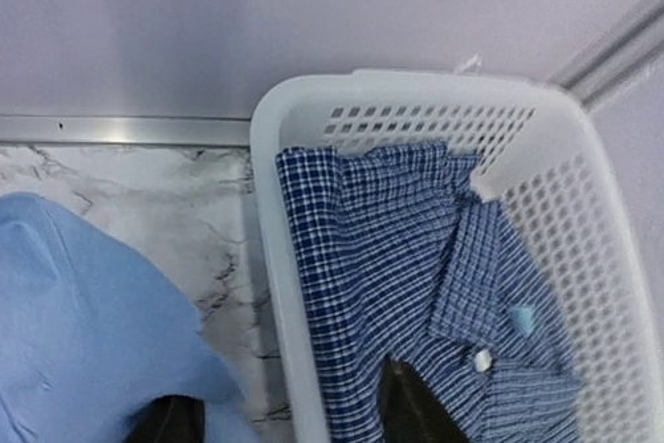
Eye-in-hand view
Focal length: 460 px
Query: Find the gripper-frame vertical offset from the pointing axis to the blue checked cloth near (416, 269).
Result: The TCP, moving up or down in gripper coordinates to center on the blue checked cloth near (416, 269), needs to go 3.2 inches down.
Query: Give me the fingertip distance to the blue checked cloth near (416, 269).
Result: Around 7.2 inches to the blue checked cloth near (416, 269).
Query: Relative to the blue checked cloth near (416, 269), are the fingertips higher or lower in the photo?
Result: The fingertips are lower in the photo.
